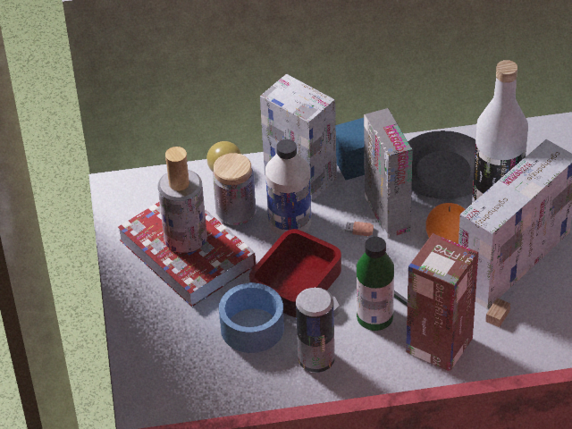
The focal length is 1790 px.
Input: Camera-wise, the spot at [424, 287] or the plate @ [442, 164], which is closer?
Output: spot at [424, 287]
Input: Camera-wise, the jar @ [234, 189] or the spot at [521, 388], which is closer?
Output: spot at [521, 388]
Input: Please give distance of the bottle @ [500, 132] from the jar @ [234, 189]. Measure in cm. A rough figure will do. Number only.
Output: 41
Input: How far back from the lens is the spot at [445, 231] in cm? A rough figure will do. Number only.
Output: 270
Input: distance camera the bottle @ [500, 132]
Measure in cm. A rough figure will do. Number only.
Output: 263
